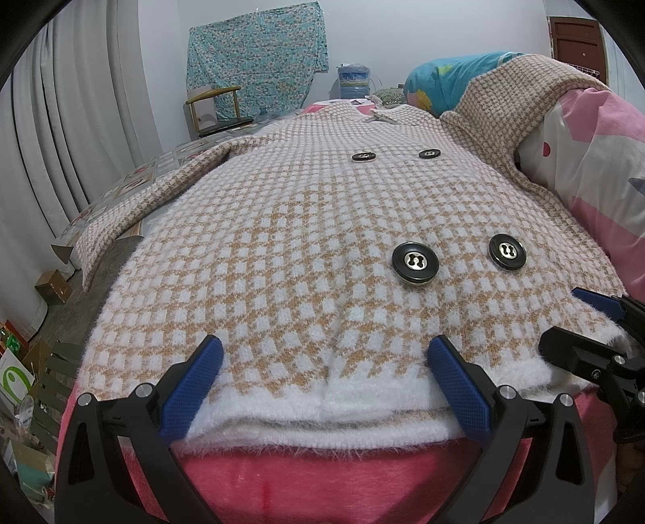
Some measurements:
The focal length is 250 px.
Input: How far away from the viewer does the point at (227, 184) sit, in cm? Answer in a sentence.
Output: The distance between the lens and the point at (227, 184) is 24.4 cm.
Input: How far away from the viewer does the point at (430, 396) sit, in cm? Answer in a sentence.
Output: The distance between the lens and the point at (430, 396) is 8.4 cm.
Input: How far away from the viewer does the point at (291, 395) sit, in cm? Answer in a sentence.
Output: The distance between the lens and the point at (291, 395) is 8.8 cm.
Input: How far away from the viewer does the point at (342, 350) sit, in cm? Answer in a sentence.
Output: The distance between the lens and the point at (342, 350) is 9.8 cm.
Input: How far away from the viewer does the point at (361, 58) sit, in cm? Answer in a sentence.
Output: The distance between the lens and the point at (361, 58) is 146.7 cm.
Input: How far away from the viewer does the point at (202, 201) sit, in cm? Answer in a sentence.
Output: The distance between the lens and the point at (202, 201) is 21.8 cm.
